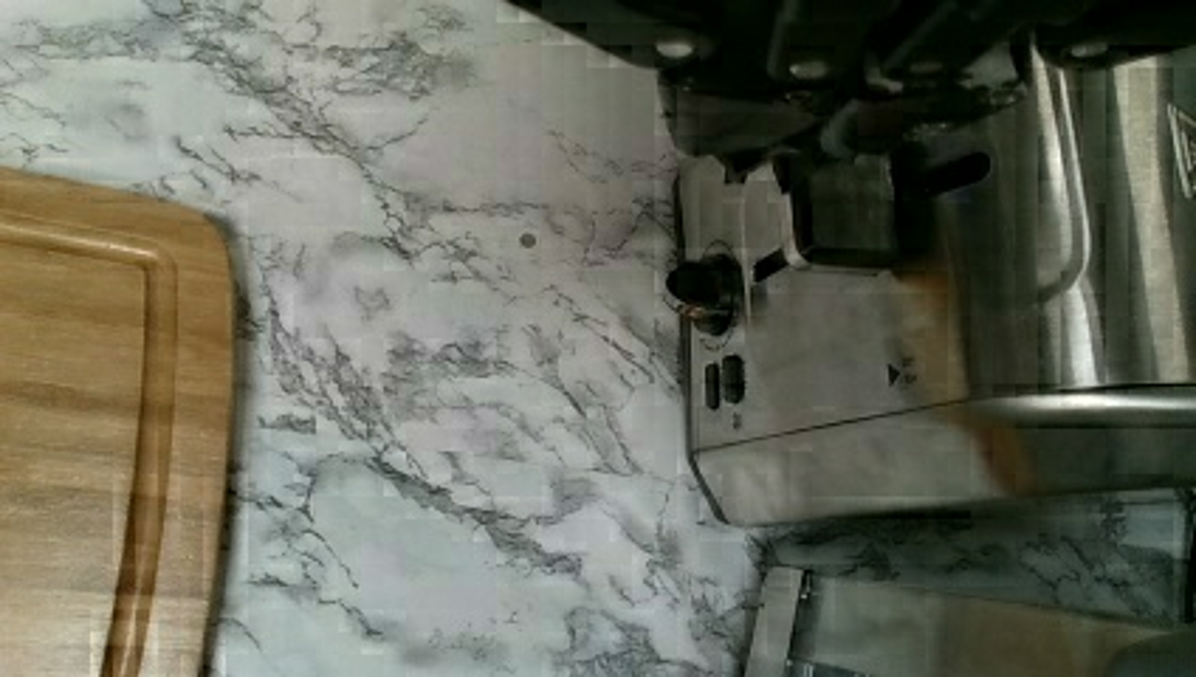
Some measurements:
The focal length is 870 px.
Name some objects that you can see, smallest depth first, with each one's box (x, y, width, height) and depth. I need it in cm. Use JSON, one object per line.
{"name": "silver metal appliance", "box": [671, 48, 525, 477], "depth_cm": 19.4}
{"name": "wooden cutting board", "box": [0, 169, 231, 508], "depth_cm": 27.4}

